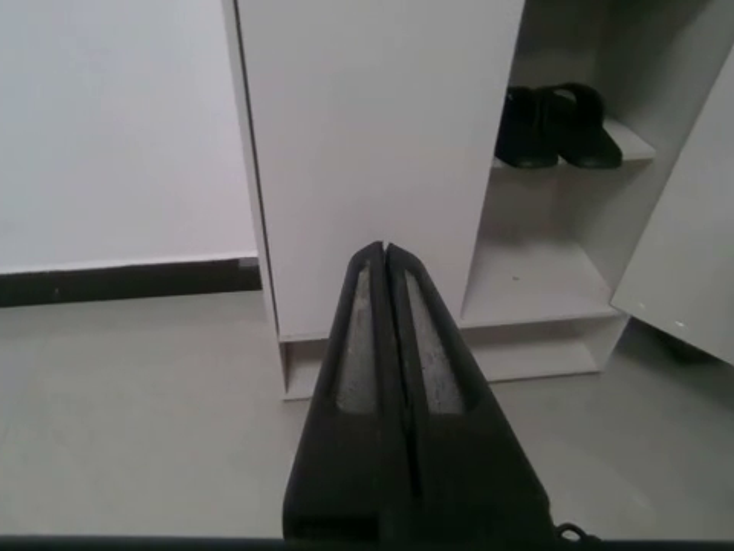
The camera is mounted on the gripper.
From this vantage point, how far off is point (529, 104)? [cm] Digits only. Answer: 63.9
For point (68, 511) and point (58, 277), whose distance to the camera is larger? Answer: point (58, 277)
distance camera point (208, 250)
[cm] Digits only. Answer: 80.8
